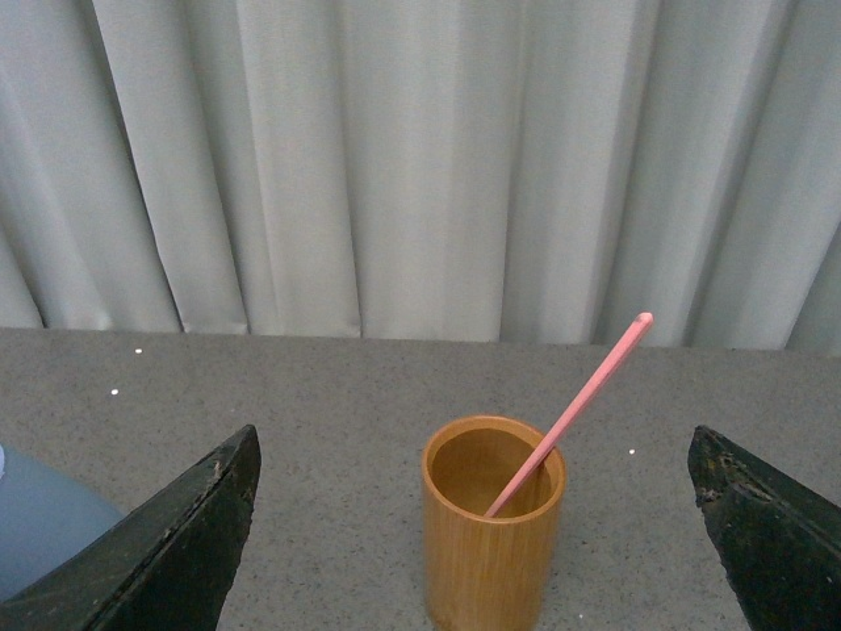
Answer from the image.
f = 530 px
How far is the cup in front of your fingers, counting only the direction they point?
10 centimeters
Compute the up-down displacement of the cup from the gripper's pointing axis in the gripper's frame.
19 centimeters down
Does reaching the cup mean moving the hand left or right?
right
